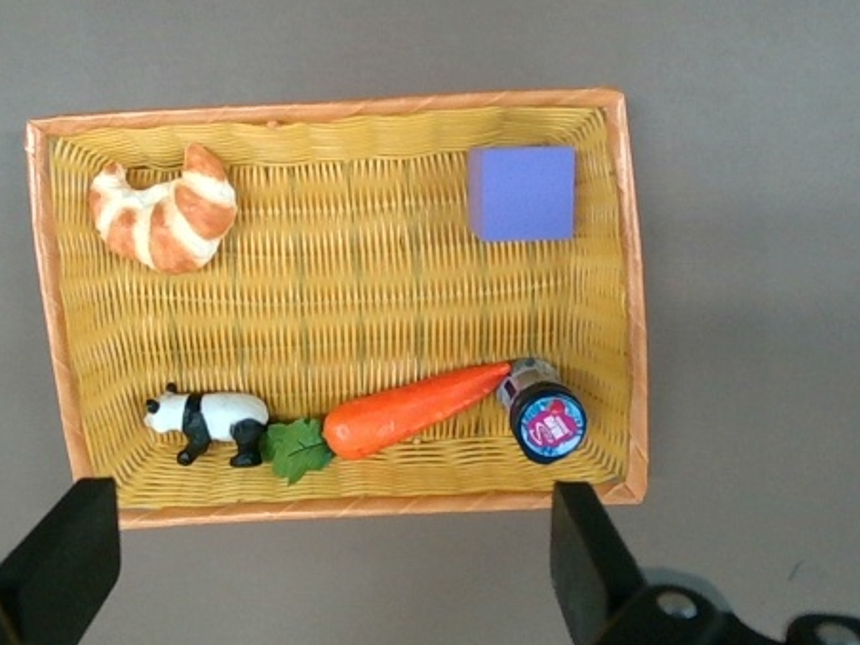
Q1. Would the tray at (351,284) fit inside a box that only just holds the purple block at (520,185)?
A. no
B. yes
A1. A. no

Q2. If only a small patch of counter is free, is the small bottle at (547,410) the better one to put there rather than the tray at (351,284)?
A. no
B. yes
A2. B. yes

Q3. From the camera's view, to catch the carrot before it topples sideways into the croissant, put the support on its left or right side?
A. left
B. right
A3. A. left

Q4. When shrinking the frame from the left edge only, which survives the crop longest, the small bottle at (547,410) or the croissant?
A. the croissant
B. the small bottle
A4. B. the small bottle

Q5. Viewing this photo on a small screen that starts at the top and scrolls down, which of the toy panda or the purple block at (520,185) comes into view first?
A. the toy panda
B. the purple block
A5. B. the purple block

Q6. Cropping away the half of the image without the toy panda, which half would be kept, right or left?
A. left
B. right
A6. A. left

